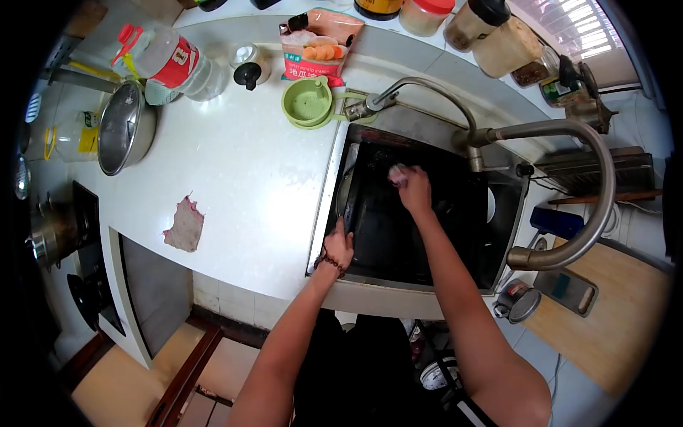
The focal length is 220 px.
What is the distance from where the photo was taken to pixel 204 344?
1.07 metres

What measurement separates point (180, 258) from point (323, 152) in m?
0.49

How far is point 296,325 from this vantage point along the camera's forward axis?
0.34 meters

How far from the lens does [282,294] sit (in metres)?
0.51

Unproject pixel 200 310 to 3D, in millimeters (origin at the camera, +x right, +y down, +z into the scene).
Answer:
(-1185, 823, 1342)

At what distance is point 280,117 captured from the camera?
44.5 centimetres

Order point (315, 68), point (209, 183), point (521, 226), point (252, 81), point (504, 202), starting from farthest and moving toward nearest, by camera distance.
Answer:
point (504, 202)
point (521, 226)
point (209, 183)
point (315, 68)
point (252, 81)

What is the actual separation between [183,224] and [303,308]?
388mm

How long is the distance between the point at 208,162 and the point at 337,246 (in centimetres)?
38.0

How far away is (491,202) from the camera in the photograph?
0.60m

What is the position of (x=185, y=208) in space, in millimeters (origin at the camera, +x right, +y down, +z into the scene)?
(-419, 1, 454)

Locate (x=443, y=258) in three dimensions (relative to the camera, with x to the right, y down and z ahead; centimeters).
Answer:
(19.1, 9.9, 39.9)

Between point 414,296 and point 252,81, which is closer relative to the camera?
point 252,81

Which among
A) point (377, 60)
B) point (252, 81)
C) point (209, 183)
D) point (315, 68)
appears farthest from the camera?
point (209, 183)

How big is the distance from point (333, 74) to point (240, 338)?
67.80 inches

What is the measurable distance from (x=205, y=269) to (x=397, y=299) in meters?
0.53

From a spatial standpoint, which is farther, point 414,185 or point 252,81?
point 414,185

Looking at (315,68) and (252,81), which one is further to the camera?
(315,68)

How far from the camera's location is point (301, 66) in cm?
35.1

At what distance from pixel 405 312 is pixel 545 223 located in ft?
1.82

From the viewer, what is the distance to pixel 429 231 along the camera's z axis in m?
0.45

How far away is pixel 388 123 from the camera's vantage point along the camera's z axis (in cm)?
46.6

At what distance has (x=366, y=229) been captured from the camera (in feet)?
1.99
